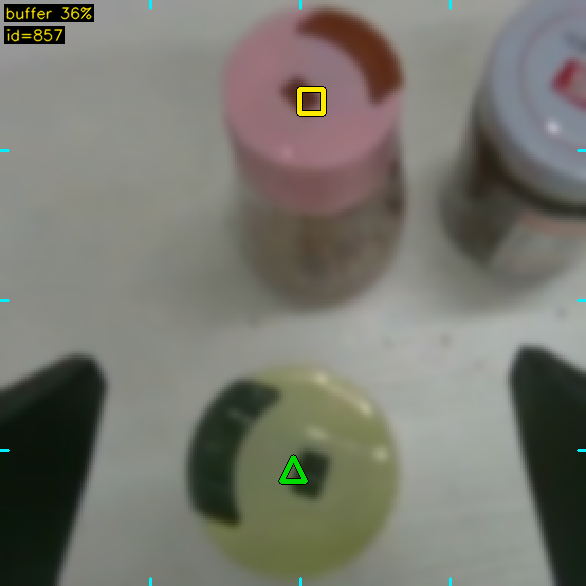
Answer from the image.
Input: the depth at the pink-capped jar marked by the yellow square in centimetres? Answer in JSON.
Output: {"answer_cm": 18.4}
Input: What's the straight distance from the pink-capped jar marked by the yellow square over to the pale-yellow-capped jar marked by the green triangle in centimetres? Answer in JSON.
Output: {"answer_cm": 8.9}
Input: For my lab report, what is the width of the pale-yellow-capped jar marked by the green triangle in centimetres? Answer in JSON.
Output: {"answer_cm": 4.6}
